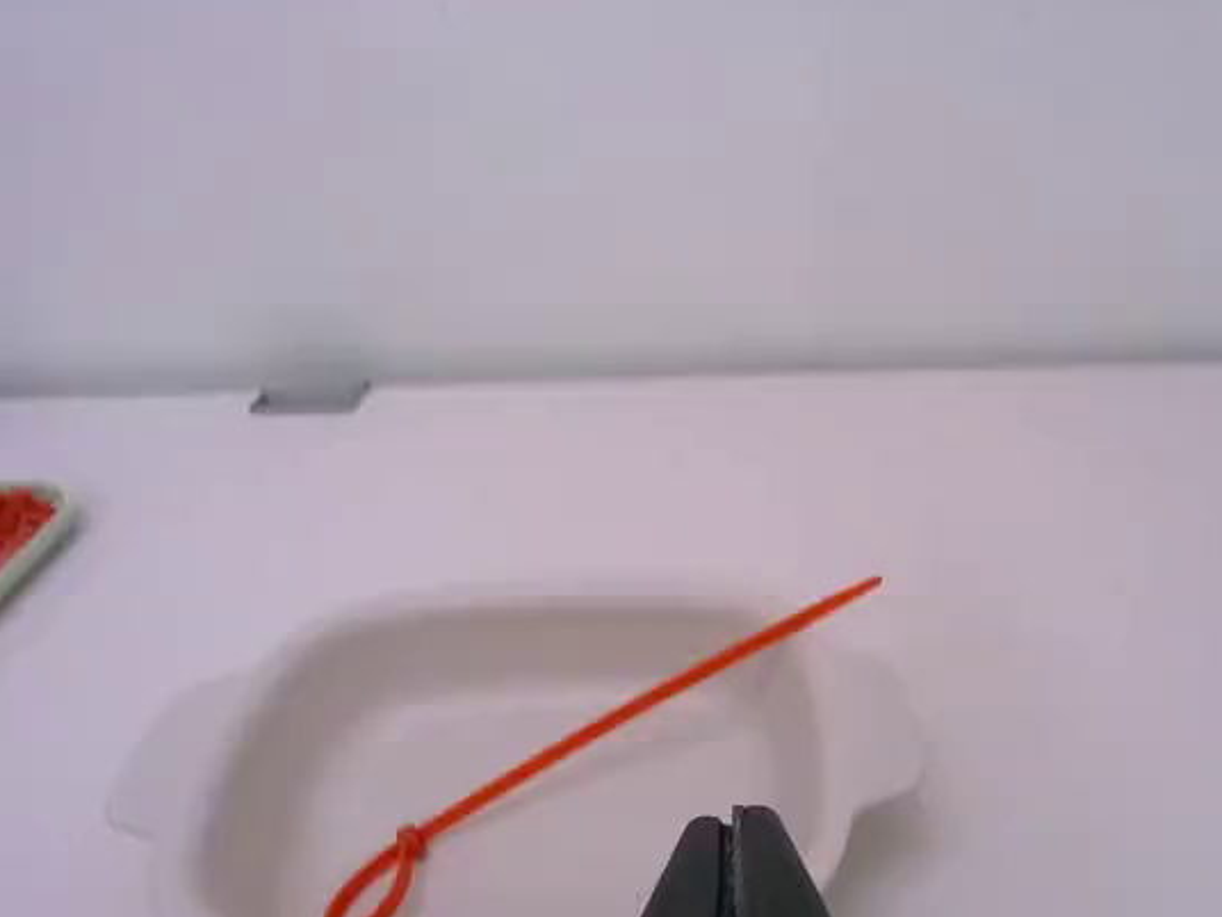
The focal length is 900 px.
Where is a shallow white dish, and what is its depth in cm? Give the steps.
Position in the image: (281, 772)
Edges: (115, 790), (906, 790)
Size in the image = 906 - 115 = 791 px
Actual size ~ 23.1 cm
Depth = focal length * actual size / size in the image = 900 * 23.1 / 791 = 26.3 cm
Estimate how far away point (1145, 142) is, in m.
0.504
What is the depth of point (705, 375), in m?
0.573
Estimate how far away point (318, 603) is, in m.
0.389
